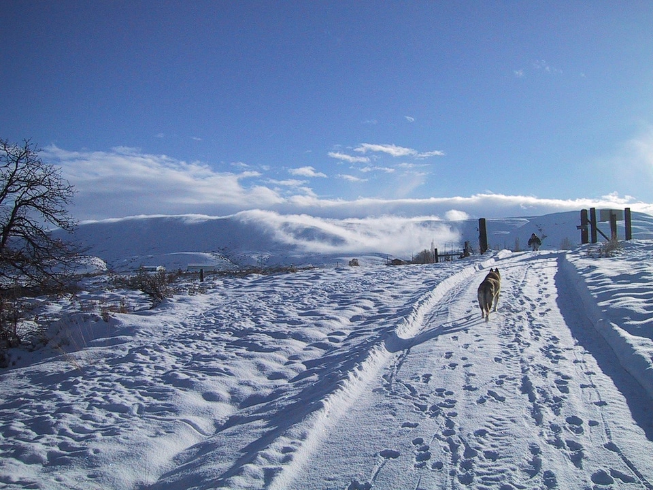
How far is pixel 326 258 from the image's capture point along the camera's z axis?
2810 inches

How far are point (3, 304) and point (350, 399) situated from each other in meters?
7.20

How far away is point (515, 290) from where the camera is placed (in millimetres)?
12250

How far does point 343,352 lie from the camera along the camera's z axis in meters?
7.65

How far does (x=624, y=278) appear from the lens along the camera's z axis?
36.6 ft

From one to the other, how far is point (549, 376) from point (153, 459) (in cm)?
486

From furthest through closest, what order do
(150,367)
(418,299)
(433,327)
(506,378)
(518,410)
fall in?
(418,299) → (433,327) → (150,367) → (506,378) → (518,410)

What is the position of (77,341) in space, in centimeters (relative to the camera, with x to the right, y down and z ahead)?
(-551, 213, 943)

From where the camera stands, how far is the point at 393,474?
12.1 ft

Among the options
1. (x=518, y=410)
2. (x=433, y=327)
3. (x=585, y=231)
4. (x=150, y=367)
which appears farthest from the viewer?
(x=585, y=231)

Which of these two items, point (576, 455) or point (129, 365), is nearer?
point (576, 455)

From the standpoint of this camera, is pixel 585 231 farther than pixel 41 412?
Yes

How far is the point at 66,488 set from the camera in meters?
3.95

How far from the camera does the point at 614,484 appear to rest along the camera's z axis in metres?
3.32

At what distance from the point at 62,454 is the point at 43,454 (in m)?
0.21

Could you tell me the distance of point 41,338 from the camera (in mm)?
9602

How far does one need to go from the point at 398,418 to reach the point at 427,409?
383 millimetres

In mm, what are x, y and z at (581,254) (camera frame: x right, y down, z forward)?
(12220, 440, 20422)

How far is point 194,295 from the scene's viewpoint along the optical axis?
1467 centimetres

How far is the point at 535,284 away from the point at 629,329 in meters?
6.56

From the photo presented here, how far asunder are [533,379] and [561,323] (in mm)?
3290

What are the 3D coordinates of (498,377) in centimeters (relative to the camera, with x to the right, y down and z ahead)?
(227, 175, 563)

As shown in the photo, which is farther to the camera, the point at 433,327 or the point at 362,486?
the point at 433,327
